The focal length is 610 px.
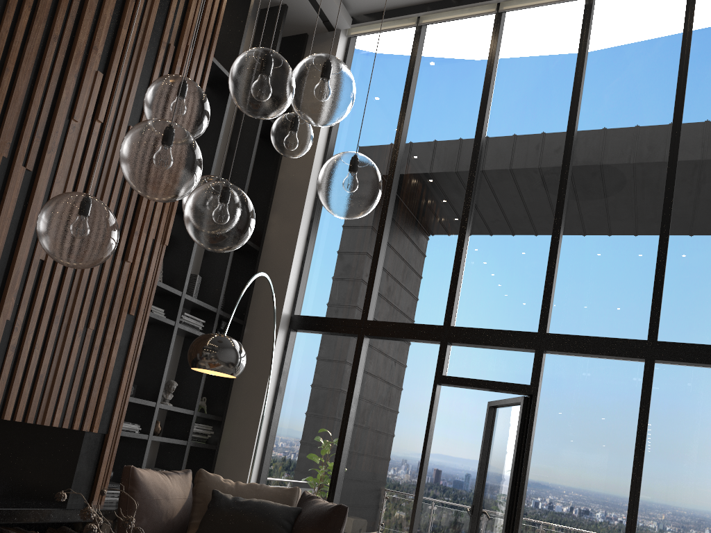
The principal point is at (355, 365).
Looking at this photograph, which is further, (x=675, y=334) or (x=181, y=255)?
(x=181, y=255)

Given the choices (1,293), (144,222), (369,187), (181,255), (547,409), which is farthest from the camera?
(181,255)

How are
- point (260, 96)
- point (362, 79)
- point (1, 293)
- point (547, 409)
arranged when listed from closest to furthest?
point (260, 96), point (1, 293), point (547, 409), point (362, 79)

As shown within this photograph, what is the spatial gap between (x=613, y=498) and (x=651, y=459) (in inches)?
16.8

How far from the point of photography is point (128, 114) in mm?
4587

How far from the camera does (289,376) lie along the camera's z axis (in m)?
6.35

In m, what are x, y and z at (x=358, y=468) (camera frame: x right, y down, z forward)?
(0.03, 0.99, 5.79)

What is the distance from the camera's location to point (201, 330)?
6.01m

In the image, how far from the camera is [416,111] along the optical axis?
638 cm

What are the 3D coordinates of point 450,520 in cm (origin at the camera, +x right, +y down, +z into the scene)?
(156, 254, 991)

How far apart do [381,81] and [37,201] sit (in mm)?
4109

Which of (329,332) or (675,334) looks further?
(329,332)

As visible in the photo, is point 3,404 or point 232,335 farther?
point 232,335

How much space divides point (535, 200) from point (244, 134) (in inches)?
120

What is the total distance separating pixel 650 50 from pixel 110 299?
515 centimetres

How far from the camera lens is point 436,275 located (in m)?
5.88

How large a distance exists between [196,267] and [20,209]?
227 centimetres

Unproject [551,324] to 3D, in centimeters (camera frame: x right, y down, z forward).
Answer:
(171, -36, 531)

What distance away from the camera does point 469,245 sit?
580 centimetres

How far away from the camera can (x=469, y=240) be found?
5806 millimetres

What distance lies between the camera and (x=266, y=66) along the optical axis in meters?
1.63

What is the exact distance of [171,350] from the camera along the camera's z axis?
5477 millimetres

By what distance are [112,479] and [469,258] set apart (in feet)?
12.6
